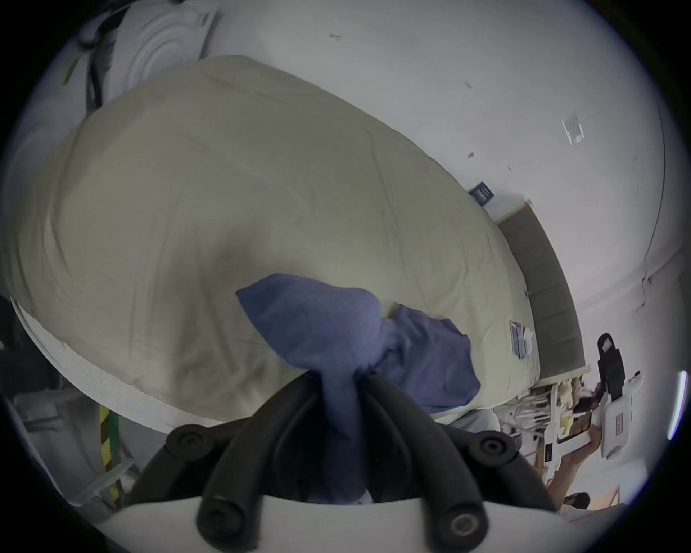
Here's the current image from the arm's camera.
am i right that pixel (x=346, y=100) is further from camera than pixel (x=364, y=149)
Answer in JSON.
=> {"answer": true}
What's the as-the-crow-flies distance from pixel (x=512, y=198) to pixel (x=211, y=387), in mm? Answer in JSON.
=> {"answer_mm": 1788}
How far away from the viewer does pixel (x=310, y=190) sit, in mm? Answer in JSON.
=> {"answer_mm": 332}
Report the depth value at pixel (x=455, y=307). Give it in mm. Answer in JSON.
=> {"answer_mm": 437}
